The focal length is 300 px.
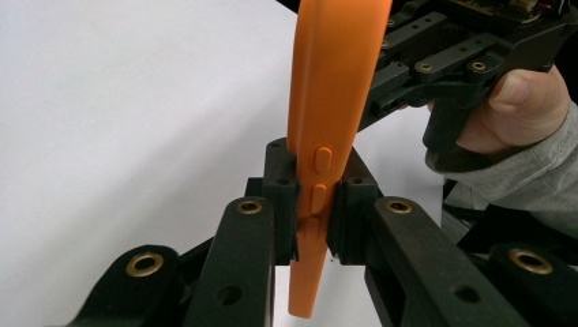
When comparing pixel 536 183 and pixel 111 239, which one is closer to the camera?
pixel 111 239

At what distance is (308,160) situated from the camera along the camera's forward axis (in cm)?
8.2

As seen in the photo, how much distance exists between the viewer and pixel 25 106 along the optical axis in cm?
22.1

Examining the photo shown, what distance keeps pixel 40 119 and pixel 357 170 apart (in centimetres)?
24.7

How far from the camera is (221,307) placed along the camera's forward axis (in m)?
0.048

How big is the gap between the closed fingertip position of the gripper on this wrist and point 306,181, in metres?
0.025

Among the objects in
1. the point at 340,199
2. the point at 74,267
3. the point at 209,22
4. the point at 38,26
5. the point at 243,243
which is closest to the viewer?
the point at 243,243

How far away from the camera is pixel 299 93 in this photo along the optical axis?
76 mm

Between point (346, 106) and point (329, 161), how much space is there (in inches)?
0.66

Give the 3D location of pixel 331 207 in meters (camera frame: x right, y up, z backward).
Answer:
(0.013, -0.014, -0.092)

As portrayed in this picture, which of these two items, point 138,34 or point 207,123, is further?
point 138,34

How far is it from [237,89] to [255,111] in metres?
0.034

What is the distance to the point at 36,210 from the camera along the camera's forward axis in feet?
0.604

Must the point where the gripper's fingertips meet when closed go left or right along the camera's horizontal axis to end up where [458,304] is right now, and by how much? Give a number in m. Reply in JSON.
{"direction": "right", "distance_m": 0.017}

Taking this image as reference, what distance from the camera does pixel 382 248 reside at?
6.9cm

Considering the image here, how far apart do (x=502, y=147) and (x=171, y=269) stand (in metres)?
0.236

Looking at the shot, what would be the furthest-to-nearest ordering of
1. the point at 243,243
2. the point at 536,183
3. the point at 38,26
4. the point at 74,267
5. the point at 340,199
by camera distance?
the point at 38,26
the point at 536,183
the point at 74,267
the point at 340,199
the point at 243,243

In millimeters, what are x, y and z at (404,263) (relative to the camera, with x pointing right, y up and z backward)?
(23, -20, -58)

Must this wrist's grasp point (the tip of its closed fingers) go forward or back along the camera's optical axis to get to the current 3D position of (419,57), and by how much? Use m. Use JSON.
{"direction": "forward", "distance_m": 0.049}

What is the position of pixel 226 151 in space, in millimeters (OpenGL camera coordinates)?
(-56, 11, -268)

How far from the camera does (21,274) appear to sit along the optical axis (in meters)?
0.163

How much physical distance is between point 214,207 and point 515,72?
206 mm

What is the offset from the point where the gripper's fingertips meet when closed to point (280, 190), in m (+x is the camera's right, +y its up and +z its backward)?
(-0.012, -0.005, 0.030)

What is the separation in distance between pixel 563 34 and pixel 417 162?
0.780ft

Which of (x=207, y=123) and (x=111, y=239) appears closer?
(x=111, y=239)

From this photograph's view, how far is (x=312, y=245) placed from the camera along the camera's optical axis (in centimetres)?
10.2

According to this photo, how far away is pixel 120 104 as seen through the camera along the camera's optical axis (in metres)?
0.254
